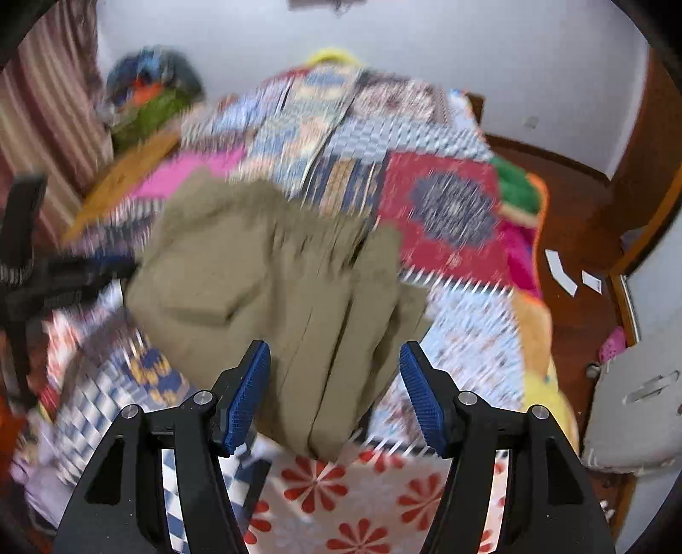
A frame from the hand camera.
Operator: Is it the case that the spot at pixel (442, 71) lies farther from the camera than the spot at pixel (504, 201)? (yes/no)
Robot: Yes
Operator: How far into the scene is the spot at pixel (500, 308), counting from the camera? No need to be exact.
Robot: Roughly 219 mm
Operator: Please report the distance between the lens and the spot at pixel (247, 495). No need to be exact.
Robot: Roughly 132 mm
Operator: Tell me how far into the scene the spot at pixel (152, 280) sits, measured from the camera. No need to be exact.
Robot: Roughly 180 mm
Operator: Seen from the camera, which is farther off, the spot at pixel (419, 400) or the spot at pixel (504, 389)?
Robot: The spot at pixel (504, 389)
